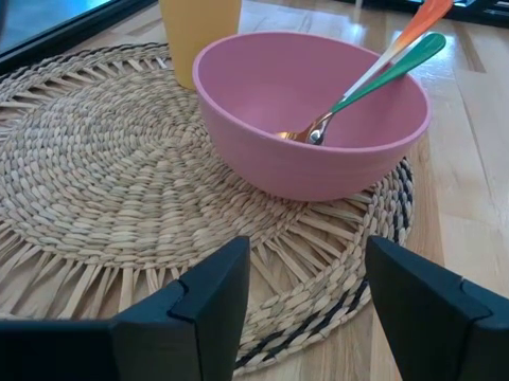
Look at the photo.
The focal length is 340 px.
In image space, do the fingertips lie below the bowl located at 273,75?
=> Yes
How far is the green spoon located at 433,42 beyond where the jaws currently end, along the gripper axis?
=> 16cm
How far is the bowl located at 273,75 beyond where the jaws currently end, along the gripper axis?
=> 19cm
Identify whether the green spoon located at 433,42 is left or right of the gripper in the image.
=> Right
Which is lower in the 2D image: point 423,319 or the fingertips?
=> Point 423,319
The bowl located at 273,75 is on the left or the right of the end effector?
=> Left
